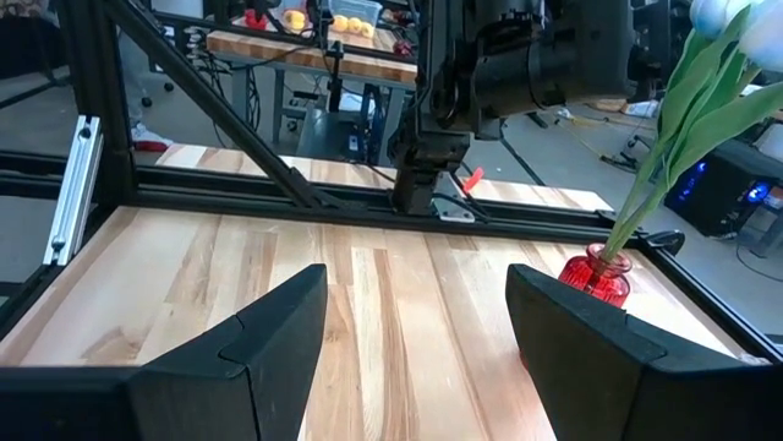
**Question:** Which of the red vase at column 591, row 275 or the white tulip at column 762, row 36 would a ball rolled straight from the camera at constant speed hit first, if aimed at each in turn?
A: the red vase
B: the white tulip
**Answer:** B

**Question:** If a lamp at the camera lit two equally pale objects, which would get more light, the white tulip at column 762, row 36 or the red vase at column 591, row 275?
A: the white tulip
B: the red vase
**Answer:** A

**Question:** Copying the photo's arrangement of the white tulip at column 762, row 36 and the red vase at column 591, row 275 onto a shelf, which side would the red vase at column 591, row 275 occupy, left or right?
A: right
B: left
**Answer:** B

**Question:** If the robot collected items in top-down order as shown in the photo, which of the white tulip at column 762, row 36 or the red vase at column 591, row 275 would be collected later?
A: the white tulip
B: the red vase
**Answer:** B

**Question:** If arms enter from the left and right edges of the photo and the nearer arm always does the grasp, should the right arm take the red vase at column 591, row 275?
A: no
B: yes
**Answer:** B

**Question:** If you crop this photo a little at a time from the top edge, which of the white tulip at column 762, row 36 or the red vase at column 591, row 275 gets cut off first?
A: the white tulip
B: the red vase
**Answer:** A

